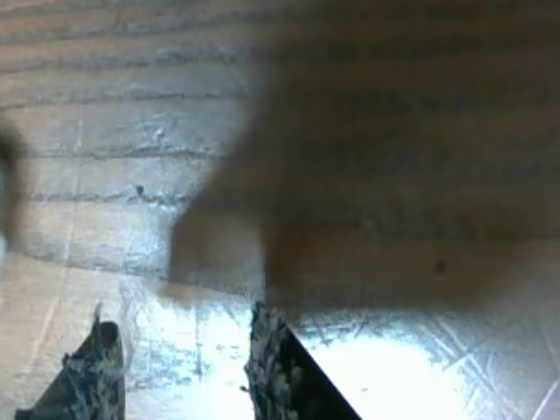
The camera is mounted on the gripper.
* **the point at (102, 396) depth from viewpoint:** 3 in
* **the point at (330, 356) depth from viewpoint:** 4 in
* **the point at (431, 385) depth from viewpoint:** 4 in
* **the point at (214, 69) depth from viewpoint:** 4 in
* **the point at (529, 240) depth from viewpoint:** 4 in
* **the point at (146, 328) depth from viewpoint:** 4 in
* **range to the point at (435, 170):** 4 in
* **the point at (529, 240) / the point at (431, 385) distance:** 1 in
